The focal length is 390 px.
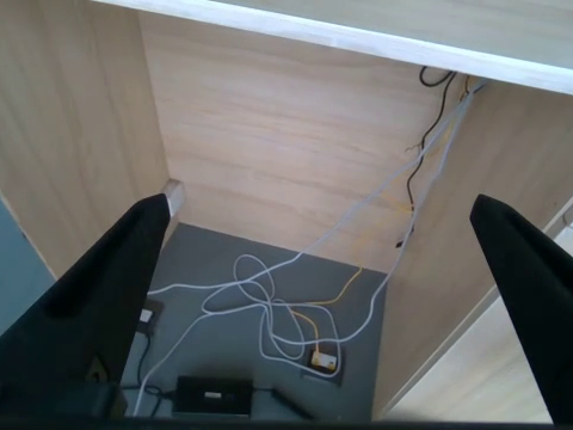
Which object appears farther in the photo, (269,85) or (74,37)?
(269,85)

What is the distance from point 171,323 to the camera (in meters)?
1.074

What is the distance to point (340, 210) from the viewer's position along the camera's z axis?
105.3 cm

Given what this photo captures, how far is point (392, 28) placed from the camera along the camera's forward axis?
1.084 feet

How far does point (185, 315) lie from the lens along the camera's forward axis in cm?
108.7

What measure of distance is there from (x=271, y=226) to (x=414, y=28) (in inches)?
34.19

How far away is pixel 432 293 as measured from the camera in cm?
74.2

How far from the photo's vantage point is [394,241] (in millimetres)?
1091

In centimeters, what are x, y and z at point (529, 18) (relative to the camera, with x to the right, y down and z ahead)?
(21.8, -17.7, 34.9)

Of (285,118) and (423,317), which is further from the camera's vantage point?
(285,118)

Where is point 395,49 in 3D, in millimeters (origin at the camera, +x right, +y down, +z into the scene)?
(92, -139, 330)

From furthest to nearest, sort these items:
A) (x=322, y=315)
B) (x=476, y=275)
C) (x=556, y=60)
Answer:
(x=322, y=315) → (x=476, y=275) → (x=556, y=60)

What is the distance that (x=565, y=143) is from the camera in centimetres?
42.3

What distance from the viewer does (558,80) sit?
30.9 centimetres

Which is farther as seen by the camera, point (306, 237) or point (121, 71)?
point (306, 237)

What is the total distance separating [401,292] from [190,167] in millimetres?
635

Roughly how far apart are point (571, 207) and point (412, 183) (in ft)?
1.785

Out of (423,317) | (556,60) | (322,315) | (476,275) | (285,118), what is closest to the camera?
(556,60)

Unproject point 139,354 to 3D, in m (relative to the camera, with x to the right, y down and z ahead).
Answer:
(-0.386, 0.363, 1.024)

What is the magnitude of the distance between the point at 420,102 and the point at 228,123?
43.2cm

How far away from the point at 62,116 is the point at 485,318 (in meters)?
0.728

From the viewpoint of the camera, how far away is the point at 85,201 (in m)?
0.777

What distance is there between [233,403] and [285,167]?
59.6 centimetres
